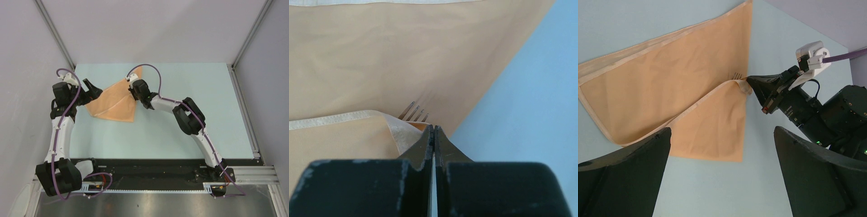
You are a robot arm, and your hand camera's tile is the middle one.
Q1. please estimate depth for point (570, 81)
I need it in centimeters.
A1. Somewhere near 21.4 cm.

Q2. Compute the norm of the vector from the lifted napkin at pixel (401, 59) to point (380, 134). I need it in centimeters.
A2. It comes to 8.6 cm.

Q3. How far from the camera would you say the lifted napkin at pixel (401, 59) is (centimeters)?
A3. About 19.7 cm.

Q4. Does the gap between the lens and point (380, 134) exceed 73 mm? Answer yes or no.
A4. Yes

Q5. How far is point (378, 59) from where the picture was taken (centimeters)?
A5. Approximately 19.5 cm.

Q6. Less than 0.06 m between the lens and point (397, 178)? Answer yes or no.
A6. Yes

